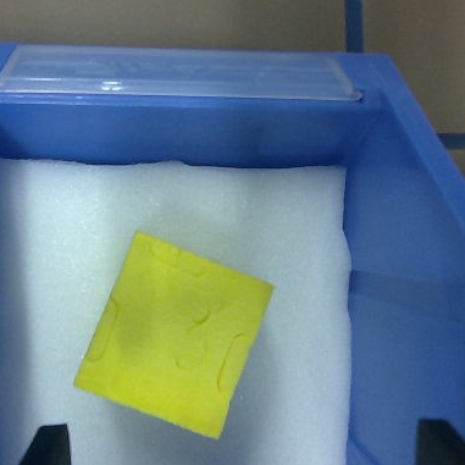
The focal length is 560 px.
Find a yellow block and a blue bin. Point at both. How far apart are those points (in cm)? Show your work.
Yellow block: at (173, 338), depth ~ 21.3 cm
Blue bin: at (433, 269), depth ~ 20.5 cm
Gap in the image plane ~ 9.8 cm
Depth gap = 21.3 - 20.5 = 0.8 cm
Straight-line distance = sqrt(gap in the image plane**2 + depth gap**2) = sqrt(9.8**2 + 0.8**2) = 9.8 cm
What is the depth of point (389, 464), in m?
0.237
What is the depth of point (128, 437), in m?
0.271
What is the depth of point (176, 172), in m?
0.278
